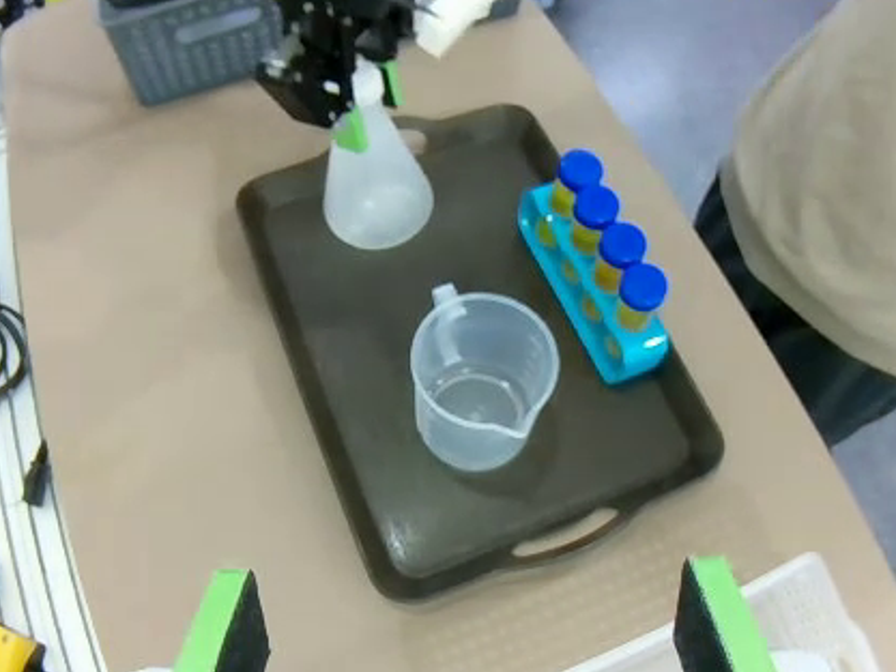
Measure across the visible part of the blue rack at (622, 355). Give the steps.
Physical size ≈ 17.6 cm
Edge pixels: (539, 186), (643, 372)
Apparent size = √((643 − 539)² + (372 − 186)²) = 213 px
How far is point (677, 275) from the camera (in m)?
0.67
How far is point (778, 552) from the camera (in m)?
0.57
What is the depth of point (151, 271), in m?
0.65
